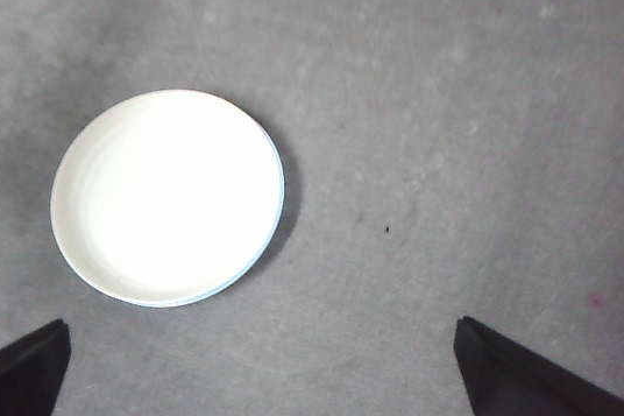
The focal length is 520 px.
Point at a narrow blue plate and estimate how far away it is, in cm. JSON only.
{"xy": [267, 234], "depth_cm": 44.2}
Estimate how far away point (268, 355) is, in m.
0.420
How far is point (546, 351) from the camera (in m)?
0.386
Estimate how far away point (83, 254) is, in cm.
46.1
